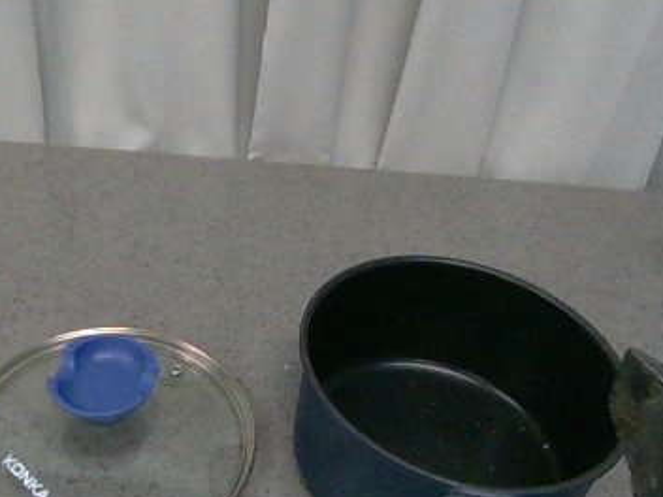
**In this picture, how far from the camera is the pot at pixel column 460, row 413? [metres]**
It's about 0.480 metres away.

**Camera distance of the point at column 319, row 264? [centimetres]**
The camera is 60.1 centimetres from the point at column 319, row 264.

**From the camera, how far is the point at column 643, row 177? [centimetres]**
Somewhere near 78.2 centimetres.

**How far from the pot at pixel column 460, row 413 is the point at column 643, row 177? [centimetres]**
roughly 41.3 centimetres

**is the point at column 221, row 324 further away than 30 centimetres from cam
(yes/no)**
yes

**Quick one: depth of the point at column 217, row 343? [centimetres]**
Roughly 50.9 centimetres from the viewpoint.

